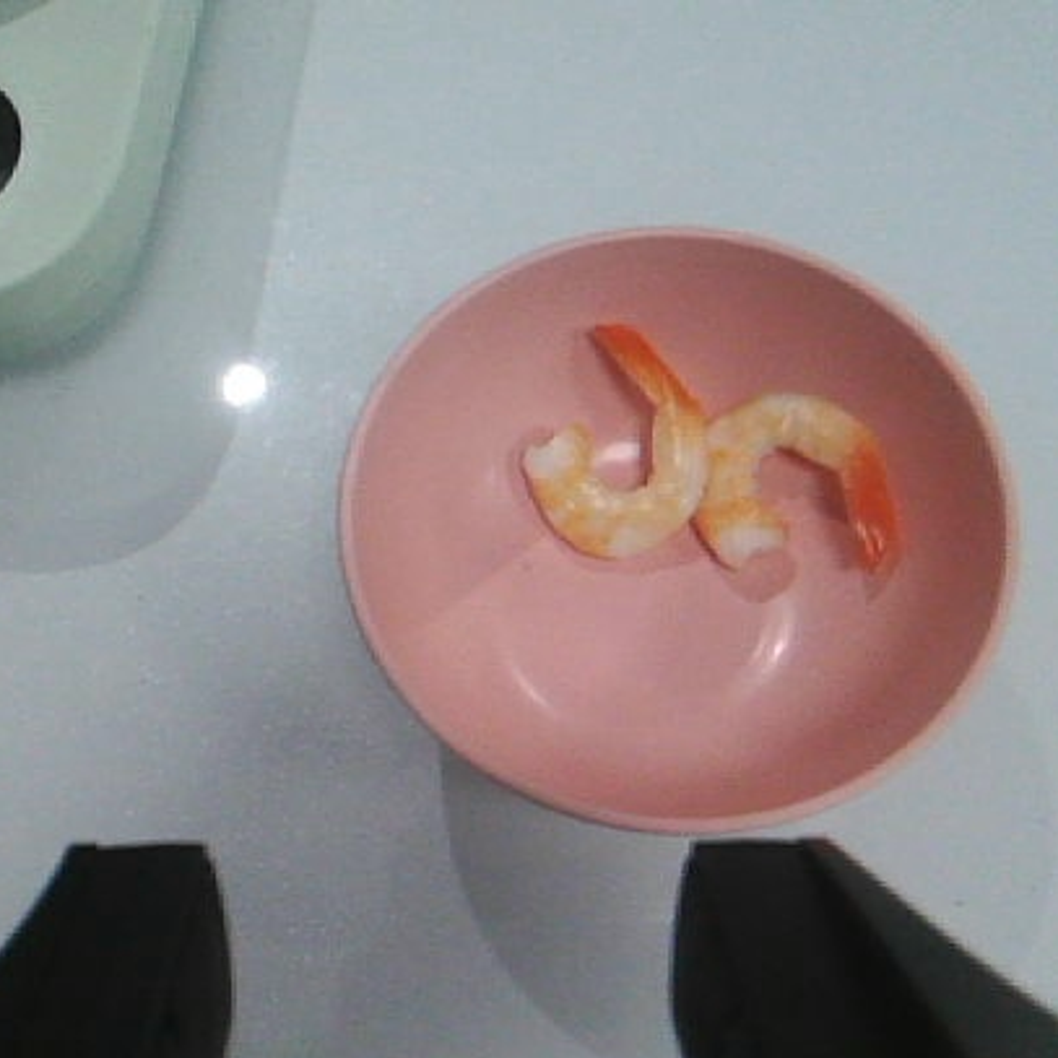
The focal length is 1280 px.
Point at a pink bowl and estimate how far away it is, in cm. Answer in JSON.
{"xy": [664, 690], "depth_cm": 29.4}
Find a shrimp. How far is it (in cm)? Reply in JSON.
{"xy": [604, 521], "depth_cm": 30.1}
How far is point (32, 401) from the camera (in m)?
0.348
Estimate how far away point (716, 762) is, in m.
0.281
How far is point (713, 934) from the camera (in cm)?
10.0
